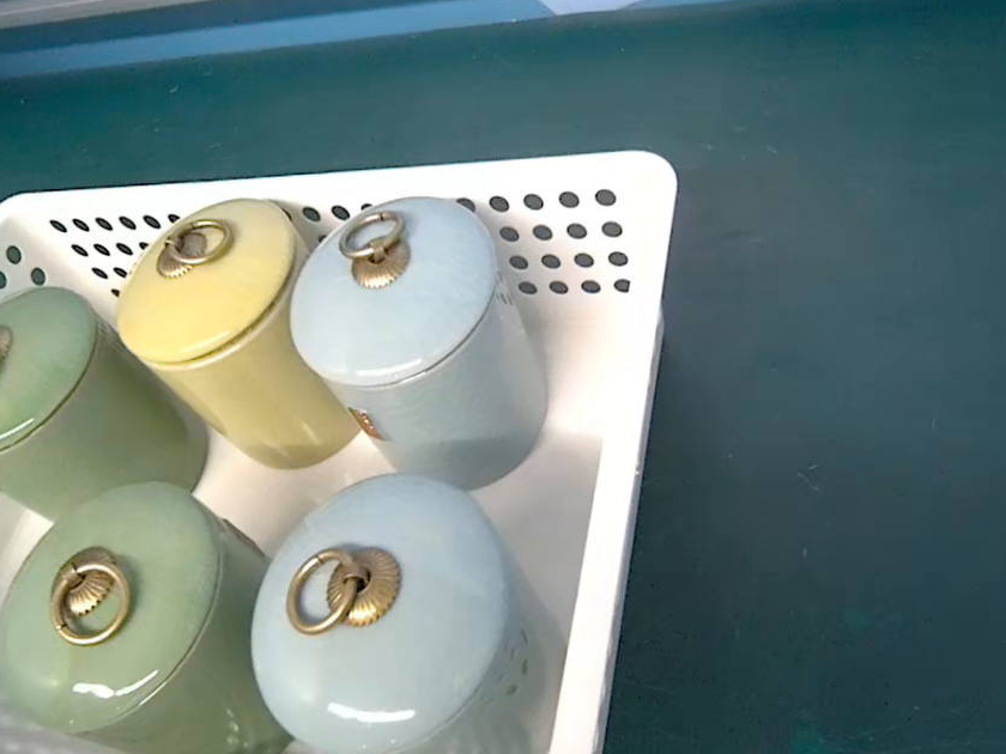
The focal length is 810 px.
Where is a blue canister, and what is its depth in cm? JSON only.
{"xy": [405, 317], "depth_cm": 28.2}
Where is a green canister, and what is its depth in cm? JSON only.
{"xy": [134, 591], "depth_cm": 25.7}
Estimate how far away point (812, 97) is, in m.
0.410
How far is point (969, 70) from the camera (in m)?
0.392
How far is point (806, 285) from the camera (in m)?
0.357
